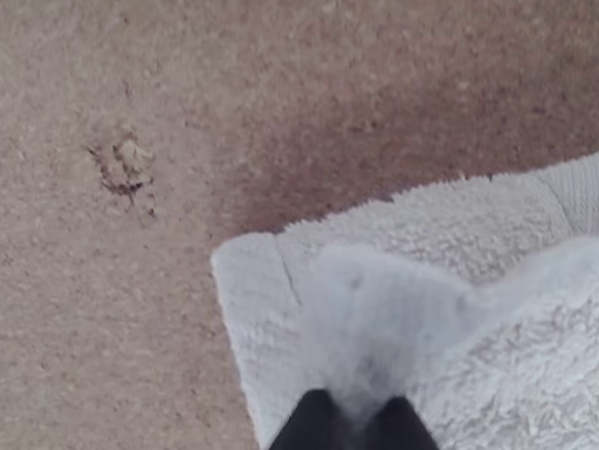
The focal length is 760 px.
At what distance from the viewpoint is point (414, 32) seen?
6.25 inches

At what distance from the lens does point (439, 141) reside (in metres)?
0.160

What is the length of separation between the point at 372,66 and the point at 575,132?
48mm

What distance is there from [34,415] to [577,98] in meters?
0.145

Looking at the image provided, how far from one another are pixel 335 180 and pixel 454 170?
0.026 m

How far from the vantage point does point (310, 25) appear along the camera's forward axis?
15.8cm

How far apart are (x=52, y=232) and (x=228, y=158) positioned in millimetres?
43

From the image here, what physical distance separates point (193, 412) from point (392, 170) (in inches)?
2.69

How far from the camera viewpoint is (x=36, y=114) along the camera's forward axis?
158 mm

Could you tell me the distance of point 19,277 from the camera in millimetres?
160

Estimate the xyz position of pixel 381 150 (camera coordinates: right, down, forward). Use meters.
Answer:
(0.017, -0.016, 0.160)

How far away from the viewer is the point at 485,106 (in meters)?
0.160

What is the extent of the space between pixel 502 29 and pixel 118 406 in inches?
4.74

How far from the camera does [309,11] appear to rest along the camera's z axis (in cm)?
15.8

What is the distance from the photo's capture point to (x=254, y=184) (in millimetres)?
160

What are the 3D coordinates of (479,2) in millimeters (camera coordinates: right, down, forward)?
(39, -50, 159)

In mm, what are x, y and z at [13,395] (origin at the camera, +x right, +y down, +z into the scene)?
(-68, 39, 161)

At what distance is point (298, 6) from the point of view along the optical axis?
0.158 metres
